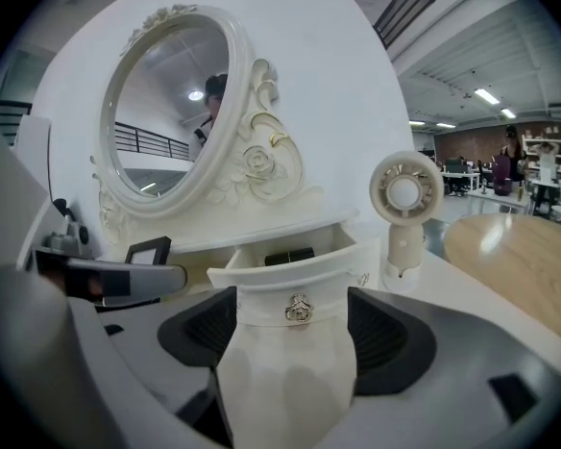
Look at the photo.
camera range to the small white fan: 10 cm
depth at the small metal knob: 13 cm
